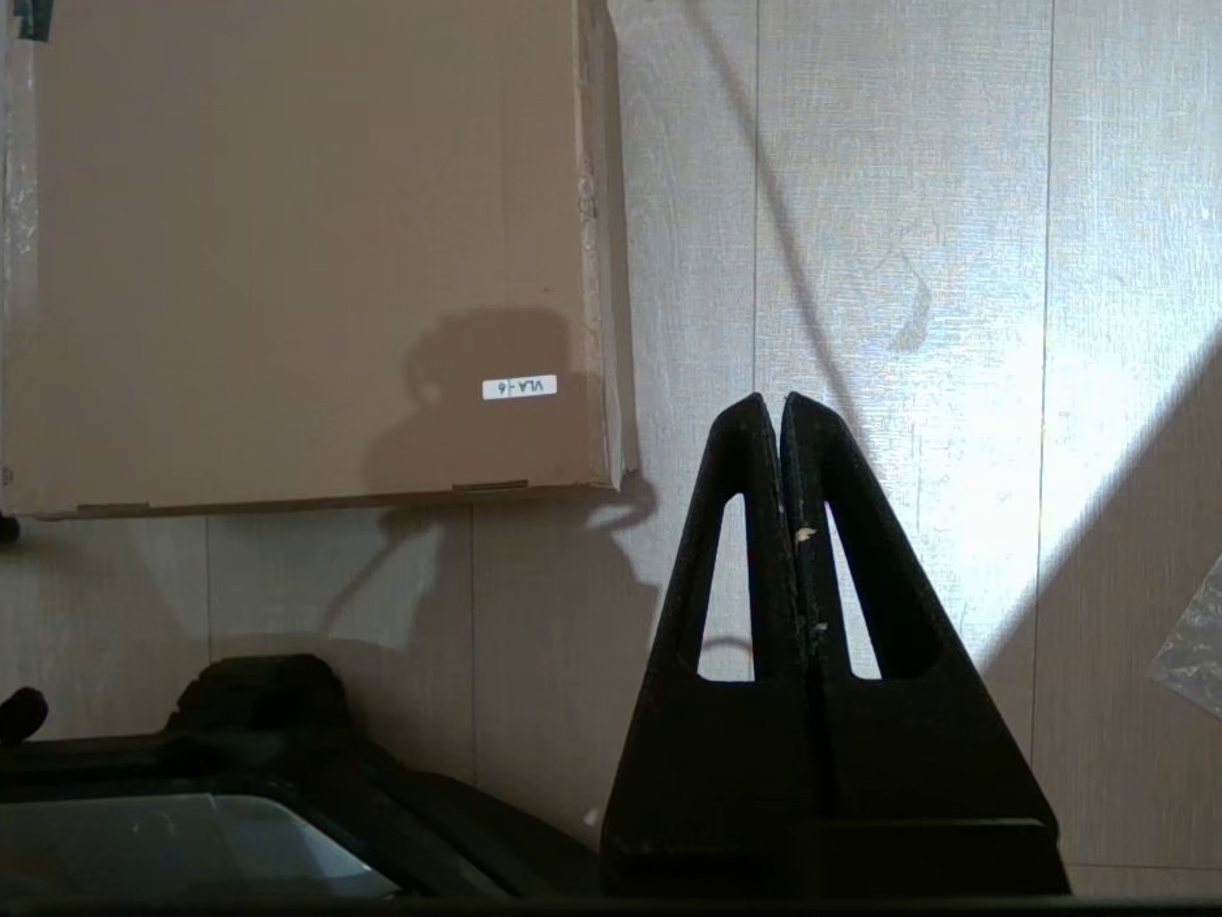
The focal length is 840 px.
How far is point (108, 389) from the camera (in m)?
0.49
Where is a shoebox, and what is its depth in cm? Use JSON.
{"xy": [307, 247], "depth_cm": 49.7}
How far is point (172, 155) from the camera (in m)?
0.50
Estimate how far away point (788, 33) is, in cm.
65.9
